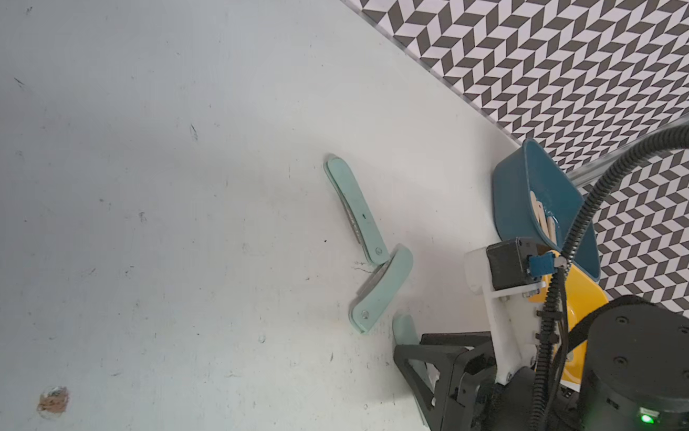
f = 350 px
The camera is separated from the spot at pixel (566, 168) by 784 millimetres.
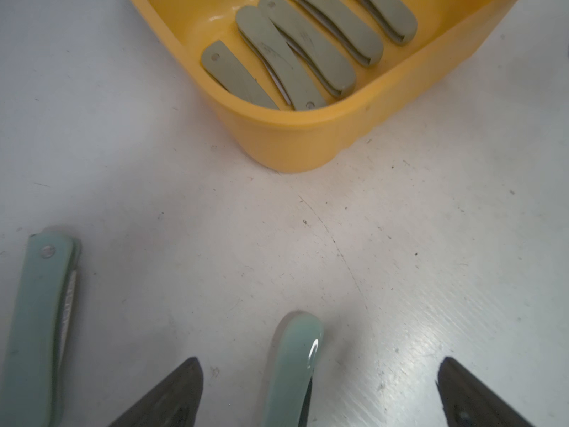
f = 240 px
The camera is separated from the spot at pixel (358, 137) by 160 millimetres.
